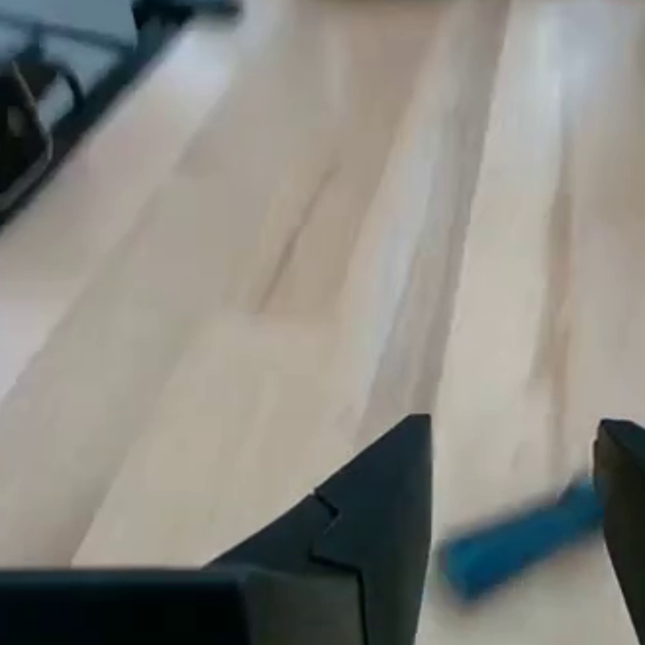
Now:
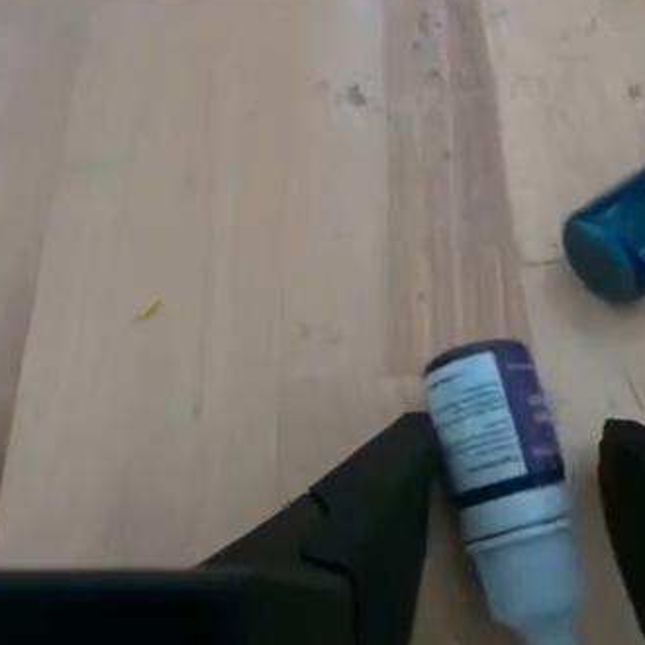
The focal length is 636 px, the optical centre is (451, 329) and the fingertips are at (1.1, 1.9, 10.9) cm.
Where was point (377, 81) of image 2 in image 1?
[362, 411]
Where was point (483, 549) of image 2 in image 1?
out of view
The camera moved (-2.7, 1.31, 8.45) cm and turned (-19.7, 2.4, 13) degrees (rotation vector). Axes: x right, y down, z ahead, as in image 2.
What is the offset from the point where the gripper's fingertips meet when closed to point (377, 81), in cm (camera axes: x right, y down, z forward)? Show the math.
In image 1: (362, 411)
Lens distortion: small
Corrected for the turn = (362, 411) rotated by (19.7, -2.4, -13) degrees = (330, 213)
Shift in y = 213 − 81 = 132 px
Pixels from centre = 213 − 329 = -116 px
Depth = (focal length × move down − pixels from centre × move ahead) / shift = (636 × 1.31 − (-116) × 8.45) / 132 = (833.16 − (-980.2)) / 132 = 1813.36 / 132 = 13.7 cm
Right of the camera = (x − centre x) × depth / focal length = (377 − 451) × 13.7 / 636 = -1.6 cm
Down from the camera = (y − centre y) × depth / focal length = (81 − 329) × 13.7 / 636 = -5.3 cm
From the fingertips = (right, down, depth) − fingertips = (-1.6, -5.3, 13.7) − (1.1, 1.9, 10.9) = (-2.7, -7.2, 2.8) cm
Between the fingers? no
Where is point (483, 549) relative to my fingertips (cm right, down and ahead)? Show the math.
In image 1: out of view, so can't triangulate
Depth ≈ 9.4 cm
Right of the camera = (x − centre x) × depth / focal length = (483 − 451) × 9.4 / 636 = 0.5 cm
Down from the camera = (y − centre y) × depth / focal length = (549 − 329) × 9.4 / 636 = 3.3 cm
From the fingertips = (right, down, depth) − fingertips = (0.5, 3.3, 9.4) − (1.1, 1.9, 10.9) = (-0.6, 1.4, -1.5) cm
Between the fingers? yes
